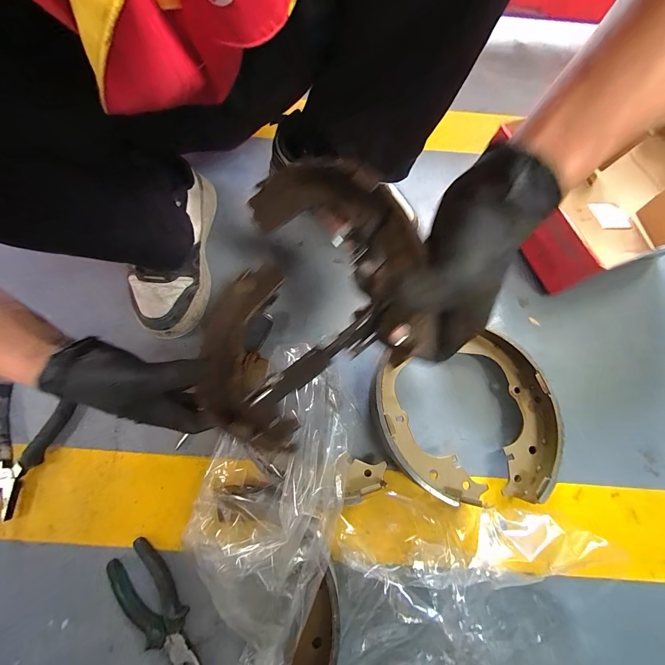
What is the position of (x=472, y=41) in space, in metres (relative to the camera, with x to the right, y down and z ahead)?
(0.112, -0.234, 0.249)

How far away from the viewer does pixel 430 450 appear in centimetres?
42.6

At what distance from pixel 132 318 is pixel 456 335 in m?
0.491

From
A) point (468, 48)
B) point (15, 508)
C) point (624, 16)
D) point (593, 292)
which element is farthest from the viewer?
point (593, 292)

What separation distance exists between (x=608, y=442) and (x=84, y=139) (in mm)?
711

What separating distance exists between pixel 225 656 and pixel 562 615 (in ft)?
1.312

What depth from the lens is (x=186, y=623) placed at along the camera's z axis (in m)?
0.348

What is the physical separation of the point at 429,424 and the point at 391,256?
0.278 m

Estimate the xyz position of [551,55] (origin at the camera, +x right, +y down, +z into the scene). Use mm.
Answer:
(480, -607, 677)

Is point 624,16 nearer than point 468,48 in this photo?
Yes

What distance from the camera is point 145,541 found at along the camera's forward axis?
366 millimetres

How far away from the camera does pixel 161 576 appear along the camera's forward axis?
35.9cm

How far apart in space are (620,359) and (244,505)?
1.890 feet

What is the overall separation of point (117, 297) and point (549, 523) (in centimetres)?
65.7

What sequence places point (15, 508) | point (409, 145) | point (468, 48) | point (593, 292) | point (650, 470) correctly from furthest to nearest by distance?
point (593, 292), point (650, 470), point (15, 508), point (409, 145), point (468, 48)

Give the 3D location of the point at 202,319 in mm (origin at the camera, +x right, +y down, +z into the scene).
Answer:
(-196, -19, 467)

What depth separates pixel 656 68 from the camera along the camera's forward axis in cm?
15.4

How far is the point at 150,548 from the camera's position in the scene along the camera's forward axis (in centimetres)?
36.6

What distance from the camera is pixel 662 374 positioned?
1.554ft

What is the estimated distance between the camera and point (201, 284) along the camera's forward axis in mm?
456

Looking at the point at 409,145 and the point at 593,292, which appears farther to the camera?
the point at 593,292

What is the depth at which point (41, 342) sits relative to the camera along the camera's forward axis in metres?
0.266

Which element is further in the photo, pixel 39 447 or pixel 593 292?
pixel 593 292
